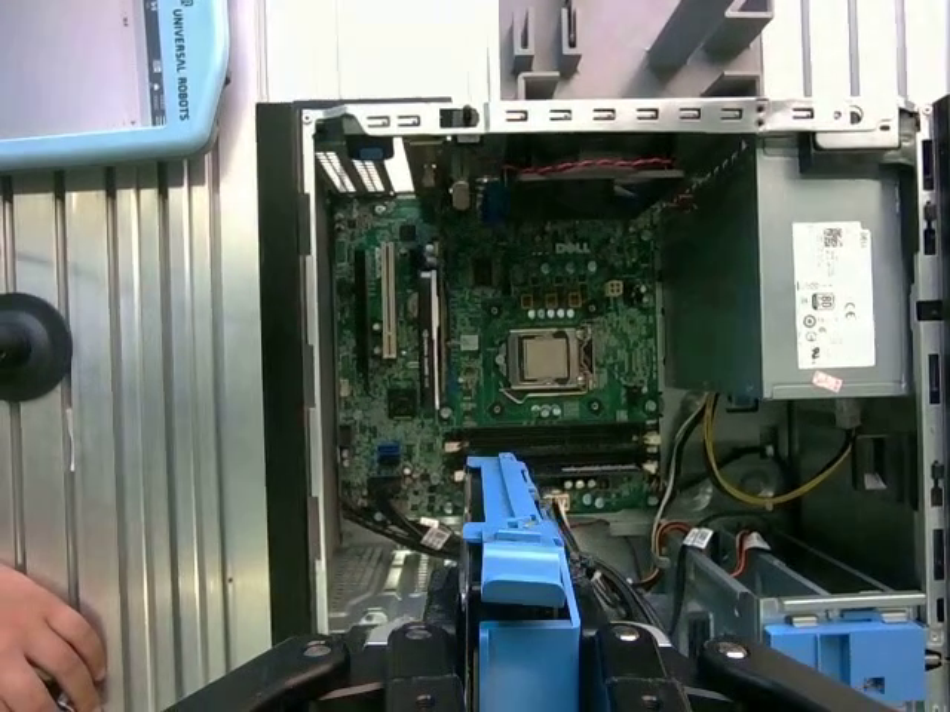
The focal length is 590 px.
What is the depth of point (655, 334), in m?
0.452
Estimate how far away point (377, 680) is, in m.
0.106
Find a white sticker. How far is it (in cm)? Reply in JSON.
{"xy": [833, 251], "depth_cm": 31.0}
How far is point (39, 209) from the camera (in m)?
0.450
